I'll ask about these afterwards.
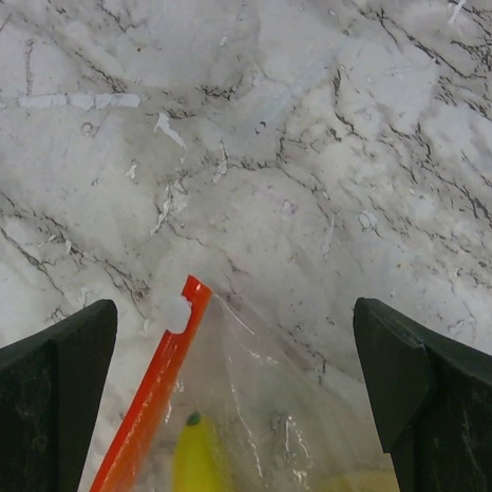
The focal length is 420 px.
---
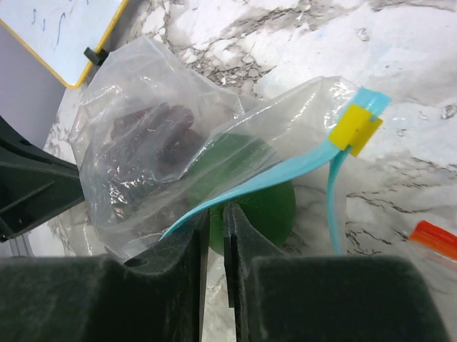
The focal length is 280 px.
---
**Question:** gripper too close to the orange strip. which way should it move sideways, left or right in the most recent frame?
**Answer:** Left

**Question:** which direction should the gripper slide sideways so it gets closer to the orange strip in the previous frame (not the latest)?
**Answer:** Left

